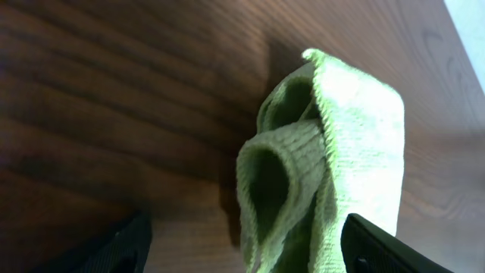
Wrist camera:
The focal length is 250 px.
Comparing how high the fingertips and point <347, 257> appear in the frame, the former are higher.
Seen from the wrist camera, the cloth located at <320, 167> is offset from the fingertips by 31 mm to the right.
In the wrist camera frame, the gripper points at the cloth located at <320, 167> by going up.
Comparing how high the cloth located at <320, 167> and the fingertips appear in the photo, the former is higher.
